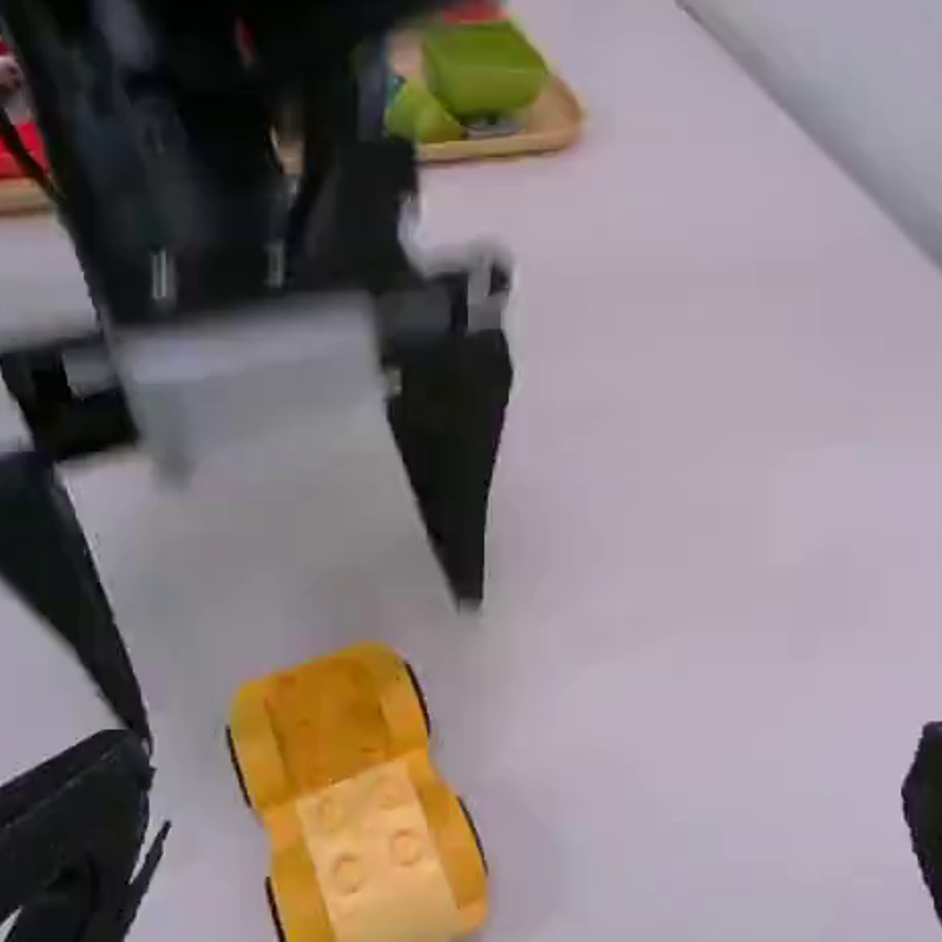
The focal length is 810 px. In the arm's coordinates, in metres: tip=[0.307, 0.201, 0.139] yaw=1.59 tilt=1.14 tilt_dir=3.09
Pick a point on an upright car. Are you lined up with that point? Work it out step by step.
Upright car: at (332, 716)
Where the gripper would land if lowered straight down: below the picture
Gap right in the picture ~ -0.044 m
Gap up in the picture ~ 0.068 m
Picture right, in the arm's axes = (cos(yaw), sin(yaw)) = (cos(1.59), sin(1.59)) = (-0.019, 1.000)
Picture up, in the arm's axes = (-sin(yaw), cos(yaw)) = (-1.000, -0.019)
Move = gap right * picture right + gap up * picture up = -0.044 * (-0.019, 1.000) + 0.068 * (-1.000, -0.019) = (-0.067, -0.045) m
Target = tip + move = (0.307, 0.201) + (-0.067, -0.045) = (0.240, 0.156) m
Distance to move = sqrt((-0.067)**2 + (-0.045)**2) = 0.081 m
Lined up (within 0.02 m)? 0.081 >= 0.02, so no
